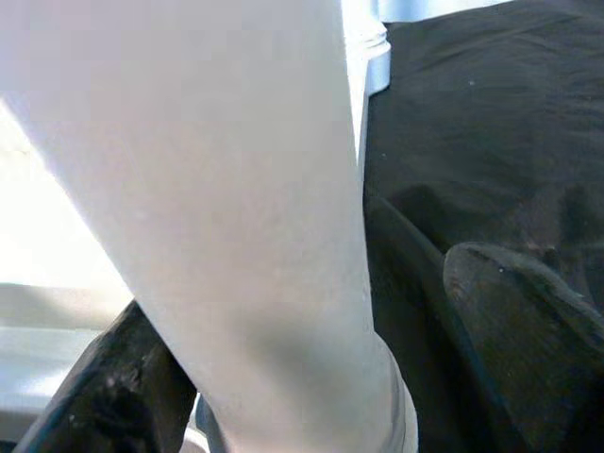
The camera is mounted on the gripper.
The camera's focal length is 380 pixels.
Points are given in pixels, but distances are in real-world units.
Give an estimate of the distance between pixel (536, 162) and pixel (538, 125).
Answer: 4.9 cm
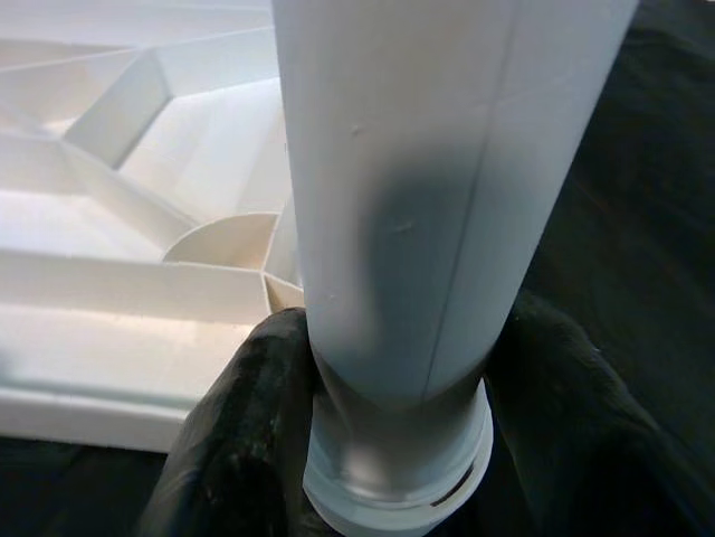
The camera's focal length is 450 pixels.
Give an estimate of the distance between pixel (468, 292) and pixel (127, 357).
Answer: 12.7 cm
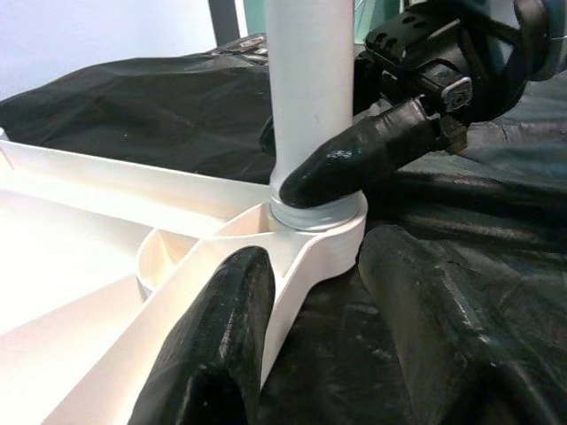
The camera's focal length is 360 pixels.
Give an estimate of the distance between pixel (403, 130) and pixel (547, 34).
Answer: 7.2 cm
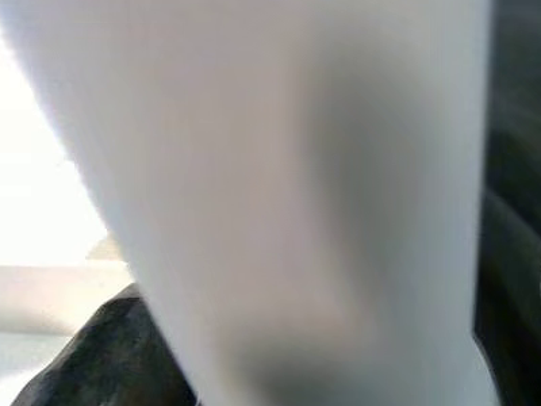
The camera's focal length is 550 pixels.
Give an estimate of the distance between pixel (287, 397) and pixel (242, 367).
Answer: 0.7 cm
